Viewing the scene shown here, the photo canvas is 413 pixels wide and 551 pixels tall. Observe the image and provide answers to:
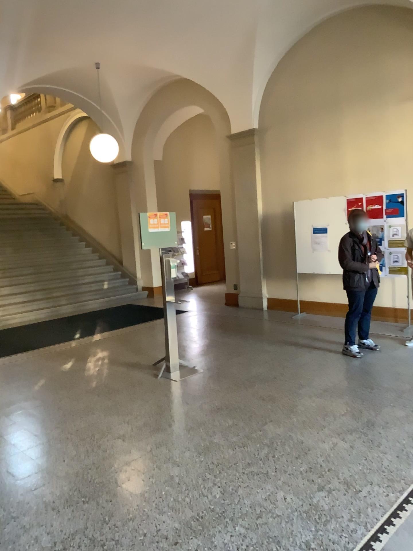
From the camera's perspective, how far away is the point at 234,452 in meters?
3.25

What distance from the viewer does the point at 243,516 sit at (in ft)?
8.33

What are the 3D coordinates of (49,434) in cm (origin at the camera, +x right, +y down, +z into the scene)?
(-126, 133, 370)

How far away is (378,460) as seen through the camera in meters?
3.02

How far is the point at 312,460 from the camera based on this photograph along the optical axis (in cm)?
307

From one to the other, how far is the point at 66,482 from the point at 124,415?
1.04 meters

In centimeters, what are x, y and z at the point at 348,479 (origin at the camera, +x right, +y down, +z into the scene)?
(88, 129, 282)

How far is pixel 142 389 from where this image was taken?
461cm

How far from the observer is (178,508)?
2.65 m

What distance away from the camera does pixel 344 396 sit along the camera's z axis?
162 inches

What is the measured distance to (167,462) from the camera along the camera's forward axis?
10.4ft

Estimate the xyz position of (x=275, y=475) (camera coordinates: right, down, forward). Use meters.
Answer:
(0.44, 1.31, 2.92)

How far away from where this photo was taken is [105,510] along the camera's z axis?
8.75 ft

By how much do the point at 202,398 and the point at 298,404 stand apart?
0.89m
